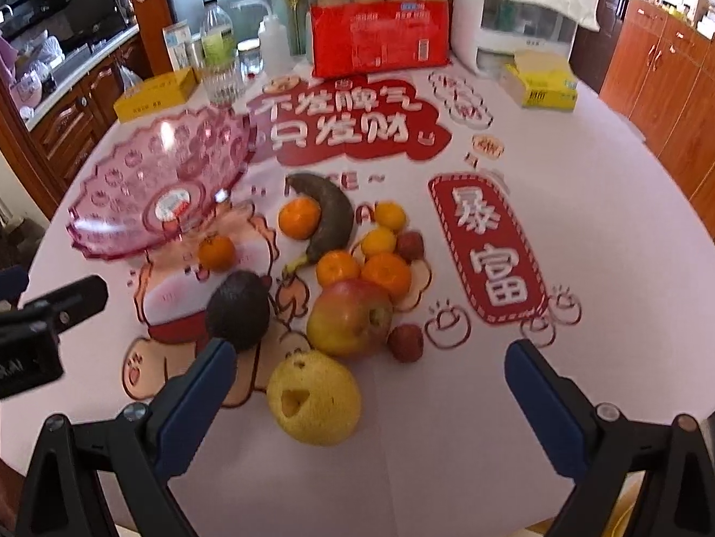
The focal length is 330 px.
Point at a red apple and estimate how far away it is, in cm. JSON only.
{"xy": [352, 314], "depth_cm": 23.4}
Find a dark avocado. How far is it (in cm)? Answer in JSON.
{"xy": [238, 309], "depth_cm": 24.8}
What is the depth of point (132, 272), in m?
0.322
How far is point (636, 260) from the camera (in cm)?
33.1
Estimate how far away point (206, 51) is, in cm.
55.3
